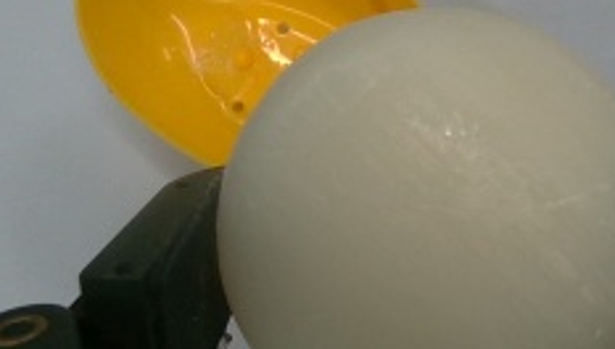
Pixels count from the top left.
Query: From the camera, how far is the spot at (373, 33)?
A: 8.0 centimetres B: 13.5 centimetres
Result: A: 8.0 centimetres
Query: From the camera, how far is the spot at (215, 138)?
A: 18.4 centimetres B: 31.7 centimetres C: 10.7 centimetres D: 54.6 centimetres
Result: A: 18.4 centimetres
Query: From the camera, how far is the spot at (373, 342)?
A: 7.6 centimetres B: 1.1 centimetres C: 2.1 centimetres D: 4.0 centimetres
Result: A: 7.6 centimetres
Query: From the camera, how far is the spot at (48, 181)?
A: 23.8 centimetres B: 50.5 centimetres
Result: A: 23.8 centimetres
Query: From the camera, how far is the spot at (262, 43)?
A: 20.1 centimetres B: 98.8 centimetres C: 34.2 centimetres D: 58.1 centimetres
Result: A: 20.1 centimetres
